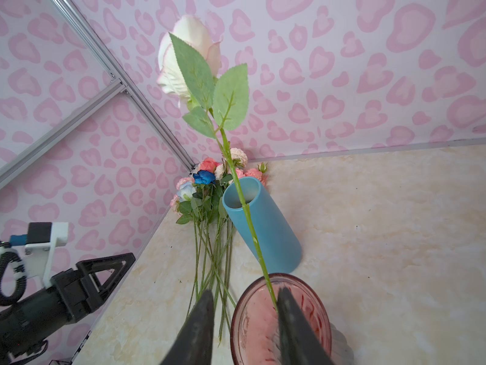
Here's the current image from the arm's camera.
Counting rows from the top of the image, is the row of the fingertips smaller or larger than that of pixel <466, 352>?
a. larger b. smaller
b.

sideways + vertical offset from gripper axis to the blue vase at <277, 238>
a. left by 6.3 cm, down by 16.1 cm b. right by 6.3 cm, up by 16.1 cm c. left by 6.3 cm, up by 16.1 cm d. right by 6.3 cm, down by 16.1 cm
d.

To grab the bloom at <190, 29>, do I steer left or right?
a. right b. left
b.

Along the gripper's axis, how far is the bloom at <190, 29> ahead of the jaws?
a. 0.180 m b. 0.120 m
a.

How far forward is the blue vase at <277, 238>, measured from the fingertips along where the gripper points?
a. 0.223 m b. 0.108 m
a.

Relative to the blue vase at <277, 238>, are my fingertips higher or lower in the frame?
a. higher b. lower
b.

